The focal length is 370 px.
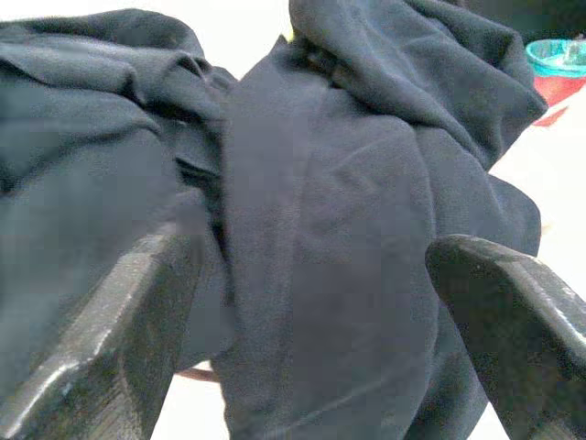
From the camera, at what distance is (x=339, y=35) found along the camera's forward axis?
19.6 cm

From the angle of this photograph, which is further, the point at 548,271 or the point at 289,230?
the point at 289,230

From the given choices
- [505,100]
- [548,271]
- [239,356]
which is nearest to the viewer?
[548,271]

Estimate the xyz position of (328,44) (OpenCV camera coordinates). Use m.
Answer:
(0.018, -0.093, 0.198)

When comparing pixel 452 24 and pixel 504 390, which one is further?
pixel 452 24

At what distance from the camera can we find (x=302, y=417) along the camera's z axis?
0.147 m

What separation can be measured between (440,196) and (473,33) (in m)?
0.121

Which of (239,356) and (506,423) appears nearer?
(506,423)

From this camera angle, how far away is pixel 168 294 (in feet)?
0.243

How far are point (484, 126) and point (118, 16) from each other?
0.843 feet

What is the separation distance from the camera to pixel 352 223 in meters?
0.156

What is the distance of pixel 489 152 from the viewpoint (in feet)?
0.635

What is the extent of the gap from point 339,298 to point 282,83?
117 millimetres

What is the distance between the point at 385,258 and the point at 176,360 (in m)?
0.097

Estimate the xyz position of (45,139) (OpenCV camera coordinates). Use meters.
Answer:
(-0.089, -0.028, 0.131)

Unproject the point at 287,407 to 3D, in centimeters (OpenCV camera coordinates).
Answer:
(-0.3, 7.6, 14.8)

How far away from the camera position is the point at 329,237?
154 mm

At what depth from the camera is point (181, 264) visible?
0.268 ft

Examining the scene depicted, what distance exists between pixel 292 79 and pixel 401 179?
0.278ft

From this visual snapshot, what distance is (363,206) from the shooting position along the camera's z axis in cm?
15.8

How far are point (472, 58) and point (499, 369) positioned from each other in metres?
0.172

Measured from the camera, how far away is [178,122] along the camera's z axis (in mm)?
186

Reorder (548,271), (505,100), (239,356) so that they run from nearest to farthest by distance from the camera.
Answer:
(548,271) < (239,356) < (505,100)
